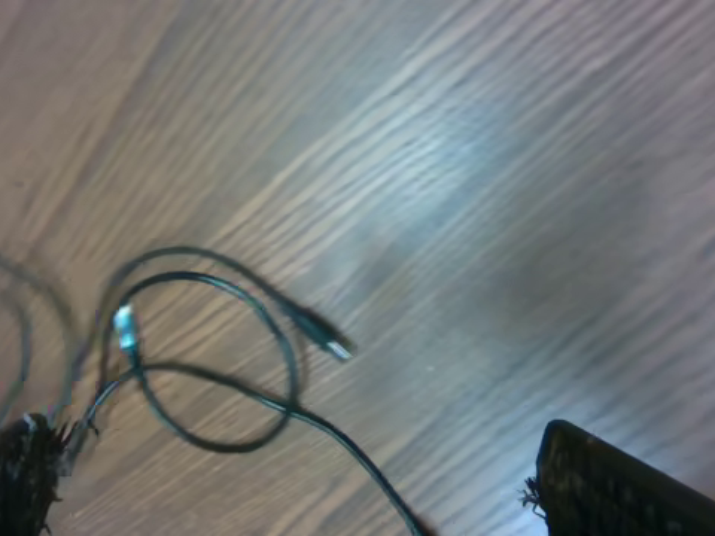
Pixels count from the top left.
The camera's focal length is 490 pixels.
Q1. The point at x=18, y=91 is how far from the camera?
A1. 32 centimeters

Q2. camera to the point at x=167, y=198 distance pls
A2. 30 centimeters

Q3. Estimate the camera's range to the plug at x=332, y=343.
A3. 28 centimeters

